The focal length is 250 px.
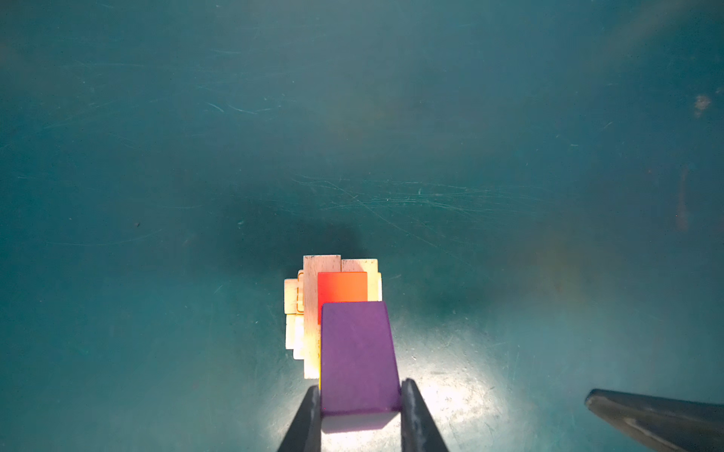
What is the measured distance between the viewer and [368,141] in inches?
8.45

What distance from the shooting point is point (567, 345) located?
0.22 metres

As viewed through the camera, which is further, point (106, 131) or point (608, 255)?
point (608, 255)

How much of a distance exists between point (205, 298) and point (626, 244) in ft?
1.20

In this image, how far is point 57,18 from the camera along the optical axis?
0.665ft

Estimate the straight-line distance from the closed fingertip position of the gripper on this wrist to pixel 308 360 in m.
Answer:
0.08

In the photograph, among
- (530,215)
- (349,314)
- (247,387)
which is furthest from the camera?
(530,215)

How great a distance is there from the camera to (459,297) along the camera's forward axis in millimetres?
214

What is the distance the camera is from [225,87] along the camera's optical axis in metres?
0.21

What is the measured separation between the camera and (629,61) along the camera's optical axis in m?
0.23

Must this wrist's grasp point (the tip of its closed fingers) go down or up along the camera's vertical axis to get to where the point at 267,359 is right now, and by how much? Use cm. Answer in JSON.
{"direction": "down", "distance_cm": 3.3}

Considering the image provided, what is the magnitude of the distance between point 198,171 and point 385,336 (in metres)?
0.19

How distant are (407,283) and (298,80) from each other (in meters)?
0.18

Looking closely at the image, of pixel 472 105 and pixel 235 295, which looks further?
pixel 472 105

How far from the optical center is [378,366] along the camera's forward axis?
0.10 metres

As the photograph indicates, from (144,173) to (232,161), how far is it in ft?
0.22

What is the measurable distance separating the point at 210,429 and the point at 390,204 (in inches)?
8.58

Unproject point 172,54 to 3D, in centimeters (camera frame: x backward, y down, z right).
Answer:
(-20.7, -14.7, -15.1)

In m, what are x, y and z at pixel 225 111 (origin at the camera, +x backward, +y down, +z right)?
(-0.208, -0.104, -0.108)

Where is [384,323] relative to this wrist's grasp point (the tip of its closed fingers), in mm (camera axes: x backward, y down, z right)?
(-19, -19, 13)

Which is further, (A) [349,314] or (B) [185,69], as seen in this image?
(B) [185,69]

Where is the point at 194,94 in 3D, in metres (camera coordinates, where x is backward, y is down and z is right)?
(-0.207, -0.116, -0.133)

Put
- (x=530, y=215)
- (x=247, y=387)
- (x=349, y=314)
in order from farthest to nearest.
1. (x=530, y=215)
2. (x=247, y=387)
3. (x=349, y=314)

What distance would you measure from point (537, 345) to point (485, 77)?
0.733ft

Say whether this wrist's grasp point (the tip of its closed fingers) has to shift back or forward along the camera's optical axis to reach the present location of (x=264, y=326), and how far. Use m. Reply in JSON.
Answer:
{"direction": "forward", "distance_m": 0.108}

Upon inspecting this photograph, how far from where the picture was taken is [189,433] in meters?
0.20

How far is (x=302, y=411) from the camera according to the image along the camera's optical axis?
7.8 cm
